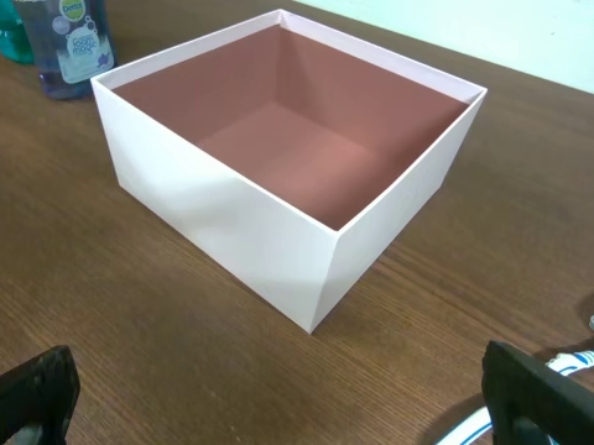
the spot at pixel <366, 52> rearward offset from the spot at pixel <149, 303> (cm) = 8.2
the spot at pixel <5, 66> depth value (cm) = 42.5
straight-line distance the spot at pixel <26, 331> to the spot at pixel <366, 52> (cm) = 31.4
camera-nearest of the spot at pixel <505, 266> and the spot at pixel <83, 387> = spot at pixel <83, 387>
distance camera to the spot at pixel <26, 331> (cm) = 22.5
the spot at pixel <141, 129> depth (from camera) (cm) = 24.9
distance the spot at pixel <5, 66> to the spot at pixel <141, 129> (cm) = 31.1
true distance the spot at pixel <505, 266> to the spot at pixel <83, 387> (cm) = 29.0
